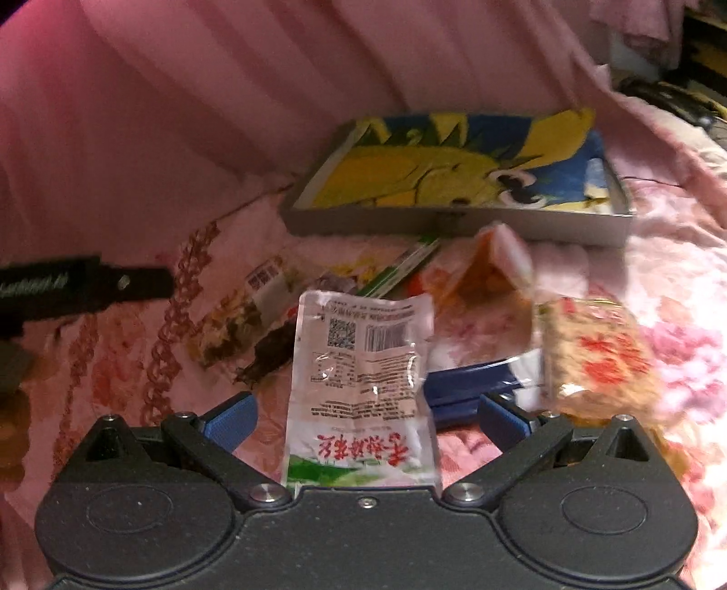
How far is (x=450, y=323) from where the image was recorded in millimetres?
250

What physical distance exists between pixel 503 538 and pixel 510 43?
0.514 m

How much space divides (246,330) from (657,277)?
1.234ft

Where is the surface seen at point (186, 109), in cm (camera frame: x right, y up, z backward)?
(-27.1, 30.6, -38.9)

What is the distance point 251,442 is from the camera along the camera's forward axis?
225mm

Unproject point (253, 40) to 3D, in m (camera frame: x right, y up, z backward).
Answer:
(-0.159, 0.381, -0.339)

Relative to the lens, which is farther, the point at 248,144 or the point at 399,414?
the point at 248,144

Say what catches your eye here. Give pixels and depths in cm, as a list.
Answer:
- orange triangular bag (491,268): 22.9 cm
- orange biscuit packet (595,350): 16.9 cm
- blue stick pack (468,386): 21.0 cm

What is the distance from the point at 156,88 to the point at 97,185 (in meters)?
0.200

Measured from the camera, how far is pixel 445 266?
0.287 meters

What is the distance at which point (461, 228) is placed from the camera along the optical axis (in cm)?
29.2

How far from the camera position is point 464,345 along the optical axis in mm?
237

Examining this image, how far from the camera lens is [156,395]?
0.877ft

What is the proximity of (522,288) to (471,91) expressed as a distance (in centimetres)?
36.0

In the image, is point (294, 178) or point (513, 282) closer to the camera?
point (513, 282)

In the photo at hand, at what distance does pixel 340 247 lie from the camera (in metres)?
0.337

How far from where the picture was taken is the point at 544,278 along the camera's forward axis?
252 mm
